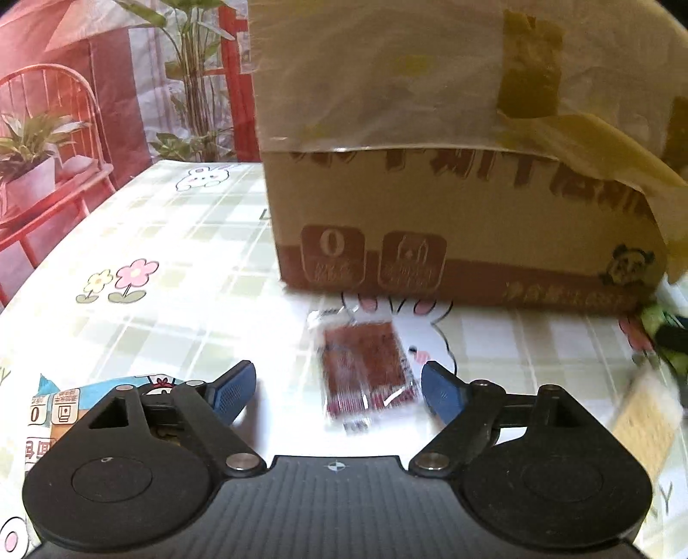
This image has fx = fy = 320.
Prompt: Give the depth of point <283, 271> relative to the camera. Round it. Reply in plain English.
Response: I'd estimate 21 centimetres.

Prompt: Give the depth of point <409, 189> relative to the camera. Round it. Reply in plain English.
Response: I'd estimate 16 centimetres.

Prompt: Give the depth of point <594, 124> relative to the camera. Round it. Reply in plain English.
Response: I'd estimate 11 centimetres.

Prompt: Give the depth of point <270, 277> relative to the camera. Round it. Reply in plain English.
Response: I'd estimate 25 centimetres.

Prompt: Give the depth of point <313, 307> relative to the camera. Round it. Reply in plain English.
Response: I'd estimate 23 centimetres.

